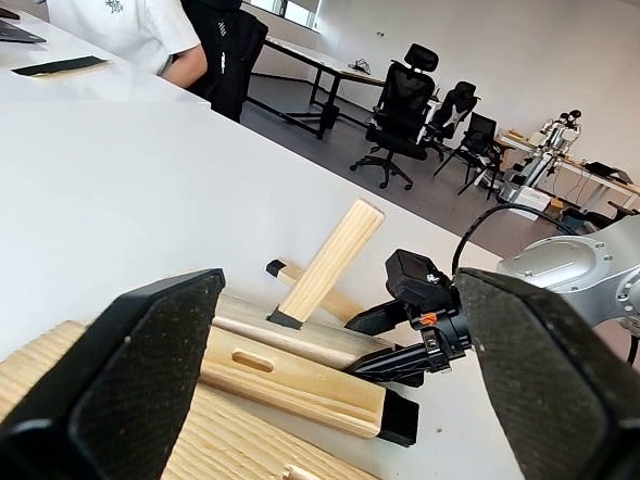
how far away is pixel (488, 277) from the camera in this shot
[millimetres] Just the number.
82
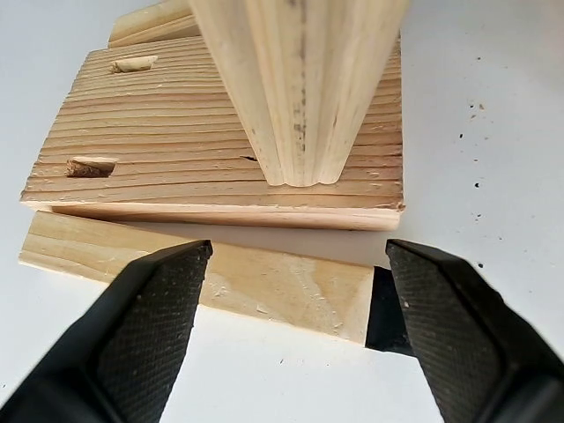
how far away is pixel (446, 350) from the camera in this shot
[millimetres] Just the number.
65
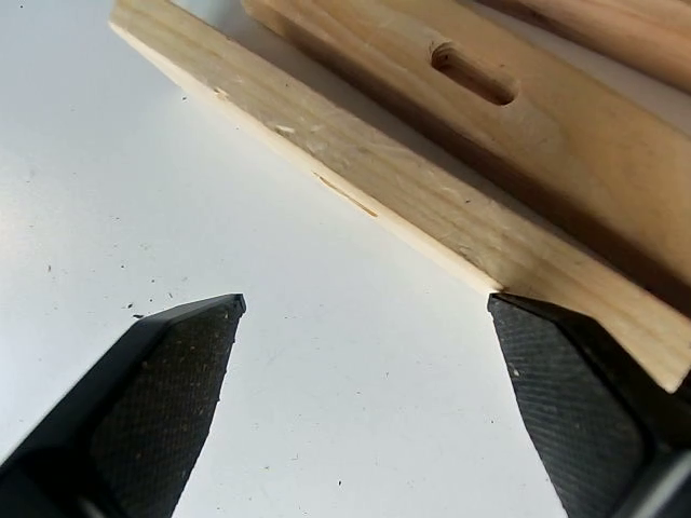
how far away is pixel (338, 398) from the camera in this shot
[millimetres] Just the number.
123
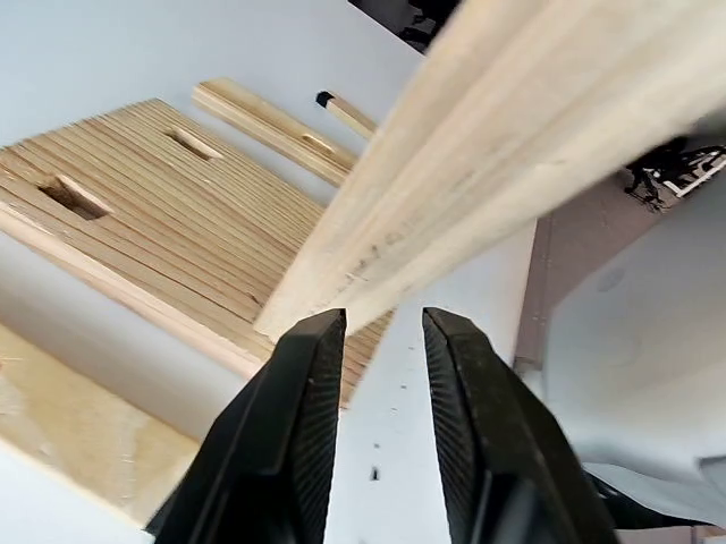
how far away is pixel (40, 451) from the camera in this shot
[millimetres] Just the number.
134
